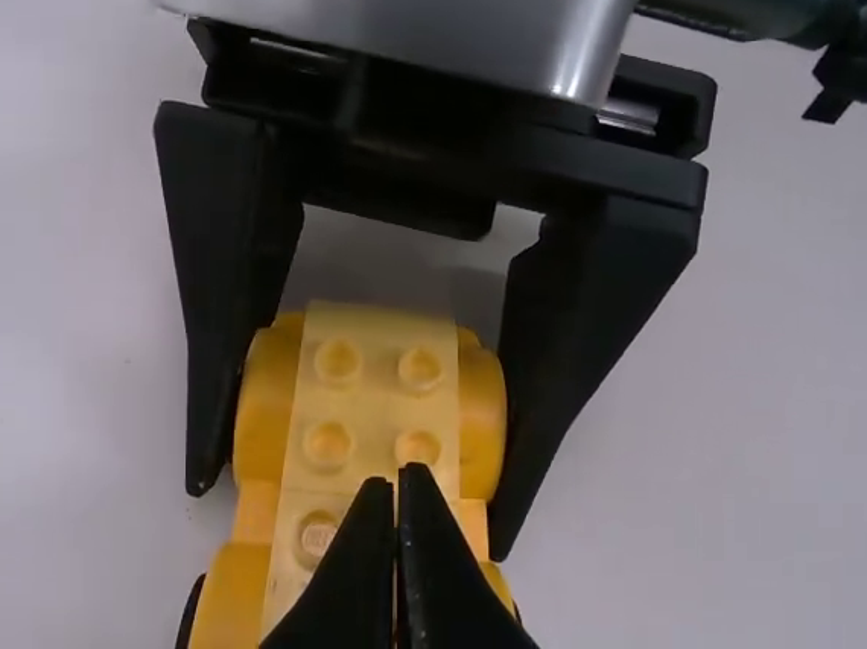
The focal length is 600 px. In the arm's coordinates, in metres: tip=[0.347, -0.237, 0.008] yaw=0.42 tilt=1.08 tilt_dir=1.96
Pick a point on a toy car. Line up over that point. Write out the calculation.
Toy car: pixel (320, 468)
Going straight down, the gripper lands at: (385, 562)
Error right in the image ≈ -0.013 m
Error up in the image ≈ 0.008 m
Image right, in the arm's axes = (cos(yaw), sin(yaw)) = (cos(0.42), sin(0.42)) = (0.913, 0.408)
Image up, in the arm's axes = (-sin(yaw), cos(yaw)) = (-0.408, 0.913)
Move = error right × image right + error up × image up = -0.013 × (0.913, 0.408) + 0.008 × (-0.408, 0.913) = (-0.015, 0.002) m
New position = tip + move = (0.347, -0.237) + (-0.015, 0.002) = (0.332, -0.235) m
Length of the move = √((-0.015)² + 0.002²) = 0.015 m
Lined up to begin with (within 0.02 m)? 0.015 < 0.02, so yes
